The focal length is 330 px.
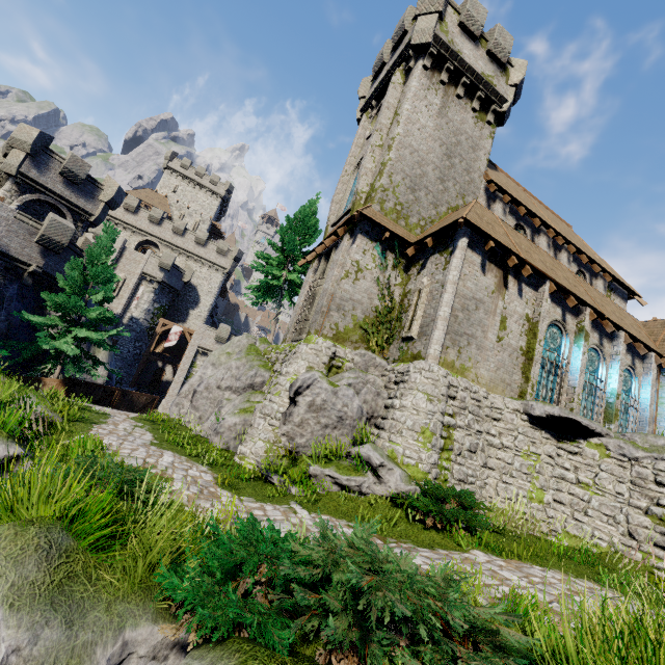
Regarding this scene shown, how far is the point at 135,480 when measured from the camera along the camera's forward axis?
5480 mm

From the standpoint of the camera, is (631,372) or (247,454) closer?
(247,454)

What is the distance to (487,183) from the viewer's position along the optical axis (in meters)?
18.3

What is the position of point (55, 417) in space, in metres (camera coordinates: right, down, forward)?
(-7.78, 2.38, 9.34)

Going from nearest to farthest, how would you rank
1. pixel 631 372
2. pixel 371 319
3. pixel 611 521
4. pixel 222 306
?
1. pixel 611 521
2. pixel 371 319
3. pixel 631 372
4. pixel 222 306

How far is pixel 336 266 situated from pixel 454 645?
13142 millimetres

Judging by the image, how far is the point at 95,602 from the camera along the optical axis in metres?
3.22

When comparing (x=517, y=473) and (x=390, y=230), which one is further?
(x=390, y=230)

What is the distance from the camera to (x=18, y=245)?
1978 centimetres

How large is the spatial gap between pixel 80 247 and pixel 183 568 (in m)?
27.0

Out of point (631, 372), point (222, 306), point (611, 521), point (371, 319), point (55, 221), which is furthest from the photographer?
point (222, 306)

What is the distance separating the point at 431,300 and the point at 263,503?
9.36 metres

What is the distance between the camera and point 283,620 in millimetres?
3447

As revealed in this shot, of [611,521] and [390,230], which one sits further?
[390,230]

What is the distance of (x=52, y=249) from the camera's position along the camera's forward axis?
20.8 metres

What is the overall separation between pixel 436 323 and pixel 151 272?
37.6 m

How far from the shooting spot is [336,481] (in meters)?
8.65

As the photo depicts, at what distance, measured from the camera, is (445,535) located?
735cm

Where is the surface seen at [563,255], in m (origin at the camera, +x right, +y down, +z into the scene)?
(14.34, -4.80, 20.62)

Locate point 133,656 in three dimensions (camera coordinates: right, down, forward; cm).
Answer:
(-196, 319, 327)

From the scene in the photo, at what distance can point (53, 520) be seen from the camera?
3219mm

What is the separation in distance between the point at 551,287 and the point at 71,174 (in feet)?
104

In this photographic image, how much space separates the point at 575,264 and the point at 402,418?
1876 centimetres
